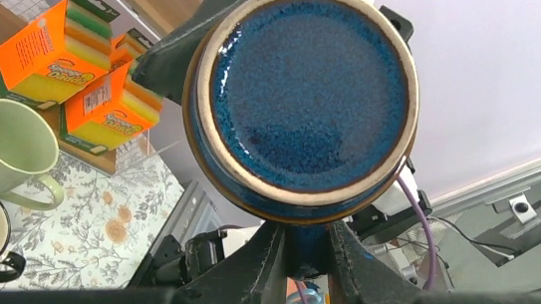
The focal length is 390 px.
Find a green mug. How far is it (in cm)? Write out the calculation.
Location: (30, 151)
Edge pixels: (31, 110), (31, 208)
Span in the image = 208 - 110 = 98 px
Physical span ≈ 11.3 cm
Depth = focal length * physical span / span in the image = 390 * 11.3 / 98 = 45.0 cm
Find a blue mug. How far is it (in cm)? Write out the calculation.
Location: (300, 104)
Edge pixels: (210, 180), (396, 31)
Span in the image = sqrt((396 - 210)^2 + (180 - 31)^2) = 238 px
Physical span ≈ 5.6 cm
Depth = focal length * physical span / span in the image = 390 * 5.6 / 238 = 9.2 cm
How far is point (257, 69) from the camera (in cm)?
8.9
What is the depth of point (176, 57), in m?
0.15
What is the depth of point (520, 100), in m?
0.80
